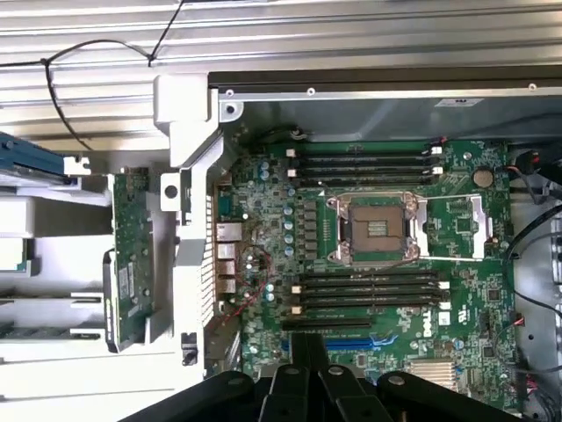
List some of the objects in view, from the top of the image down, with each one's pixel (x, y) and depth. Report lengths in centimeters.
1. black cable: [46, 63]; 38.2 cm
2. black cable: [294, 132]; 33.1 cm
3. black cable: [457, 136]; 34.8 cm
4. blue plastic part: [14, 151]; 25.8 cm
5. black cable: [556, 194]; 37.0 cm
6. black cable: [537, 200]; 37.2 cm
7. metal CPU socket: [373, 229]; 35.9 cm
8. green computer motherboard: [392, 252]; 35.8 cm
9. green circuit board card: [128, 278]; 30.9 cm
10. blue plastic part: [371, 343]; 34.7 cm

